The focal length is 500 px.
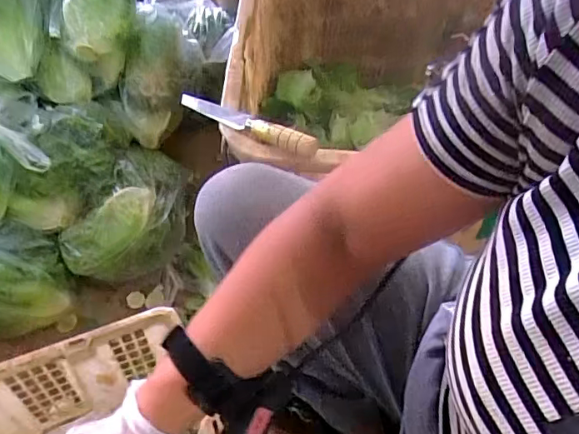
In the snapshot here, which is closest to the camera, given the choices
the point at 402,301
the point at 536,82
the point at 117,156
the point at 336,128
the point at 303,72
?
the point at 536,82

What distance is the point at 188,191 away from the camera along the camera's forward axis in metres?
0.955

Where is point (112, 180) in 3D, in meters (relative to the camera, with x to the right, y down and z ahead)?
(-0.282, -0.059, 0.781)

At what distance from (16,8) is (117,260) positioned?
41.5 cm

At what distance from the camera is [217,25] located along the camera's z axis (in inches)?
39.68

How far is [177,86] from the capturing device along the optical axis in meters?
0.885

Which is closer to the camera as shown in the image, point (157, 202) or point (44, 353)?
point (44, 353)

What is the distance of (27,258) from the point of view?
30.28 inches

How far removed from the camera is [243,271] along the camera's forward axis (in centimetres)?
37.7

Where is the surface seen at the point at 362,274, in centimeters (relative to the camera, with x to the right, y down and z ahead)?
(5.4, 4.3, 38.8)

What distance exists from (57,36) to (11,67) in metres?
0.092

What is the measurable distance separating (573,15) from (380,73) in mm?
832

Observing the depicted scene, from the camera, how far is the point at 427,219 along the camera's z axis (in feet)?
1.153

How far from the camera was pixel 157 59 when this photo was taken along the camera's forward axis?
0.812m

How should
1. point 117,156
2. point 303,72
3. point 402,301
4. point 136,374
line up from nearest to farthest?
point 402,301 < point 136,374 < point 117,156 < point 303,72

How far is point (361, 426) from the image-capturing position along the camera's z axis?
0.646 m

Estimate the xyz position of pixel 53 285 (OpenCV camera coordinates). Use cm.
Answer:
(-37.8, 10.9, 78.6)

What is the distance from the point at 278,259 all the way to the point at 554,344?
0.585 ft

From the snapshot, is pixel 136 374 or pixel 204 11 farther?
pixel 204 11

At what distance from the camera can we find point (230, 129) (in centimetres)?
59.9

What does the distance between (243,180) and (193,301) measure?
1.321 ft

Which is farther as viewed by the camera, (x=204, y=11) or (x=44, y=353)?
(x=204, y=11)
